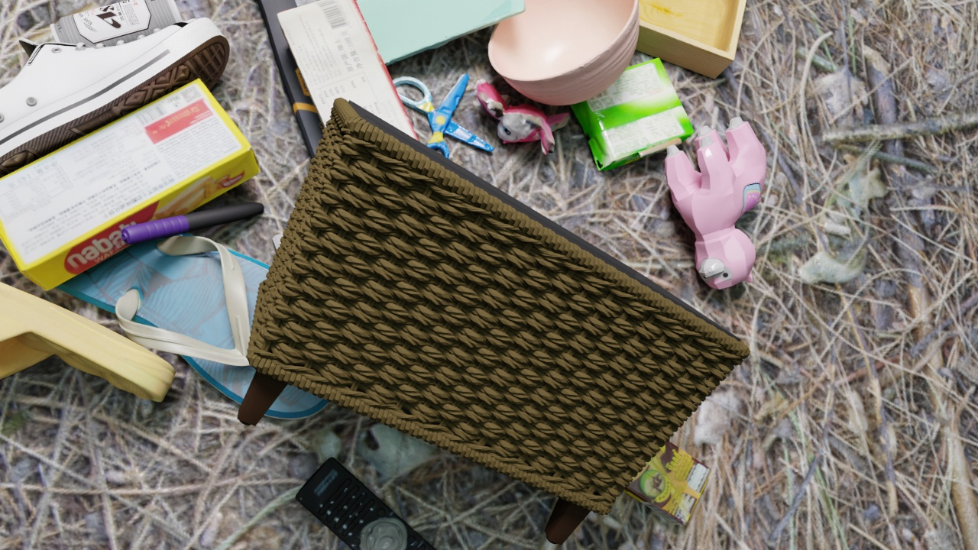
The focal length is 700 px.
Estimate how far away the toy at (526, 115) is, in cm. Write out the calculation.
Edges: (476, 86), (567, 122)
Physical span parallel to the image plane ≈ 9.9 cm
Span in pixels = √((567 - 476)² + (122 - 86)²) = 98 px
Depth = focal length · physical span / span in pixels = 700 · 9.9 / 98 = 70.7 cm
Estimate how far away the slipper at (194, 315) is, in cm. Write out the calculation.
Edges: (90, 268), (323, 406)
Physical span parallel to the image plane ≈ 23.2 cm
Span in pixels = √((323 - 90)² + (406 - 268)²) = 271 px
Depth = focal length · physical span / span in pixels = 700 · 23.2 / 271 = 59.9 cm
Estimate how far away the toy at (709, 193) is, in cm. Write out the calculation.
Edges: (703, 128), (749, 280)
Physical span parallel to the image plane ≈ 16.1 cm
Span in pixels = √((749 - 703)² + (280 - 128)²) = 159 px
Depth = focal length · physical span / span in pixels = 700 · 16.1 / 159 = 70.9 cm
